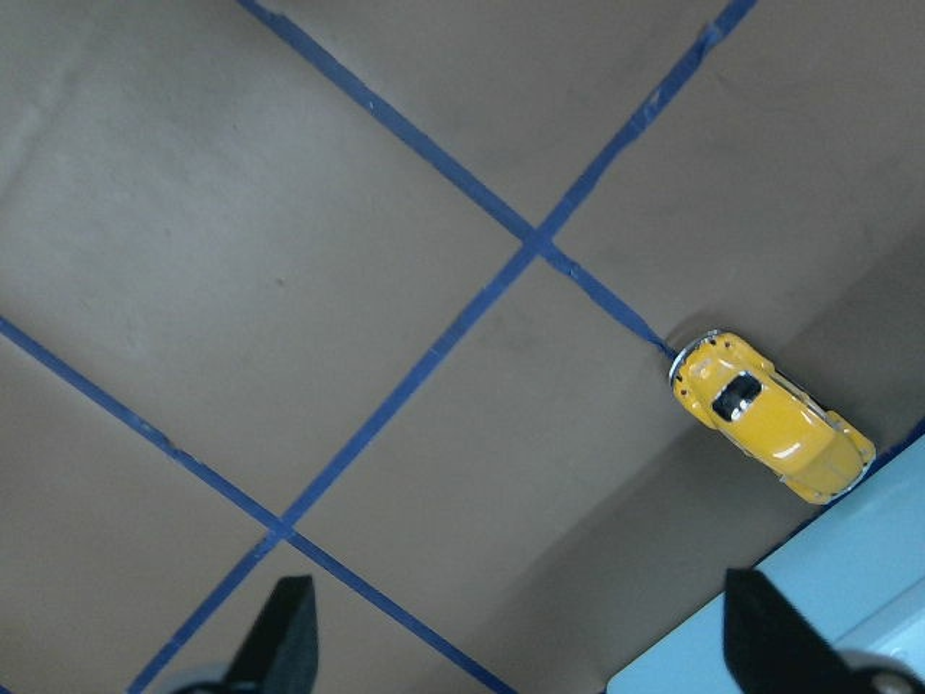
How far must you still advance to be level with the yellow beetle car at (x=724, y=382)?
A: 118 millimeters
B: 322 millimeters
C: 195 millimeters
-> C: 195 millimeters
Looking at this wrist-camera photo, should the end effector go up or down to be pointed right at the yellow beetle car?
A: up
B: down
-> A: up
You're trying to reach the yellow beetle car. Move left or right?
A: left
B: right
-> B: right
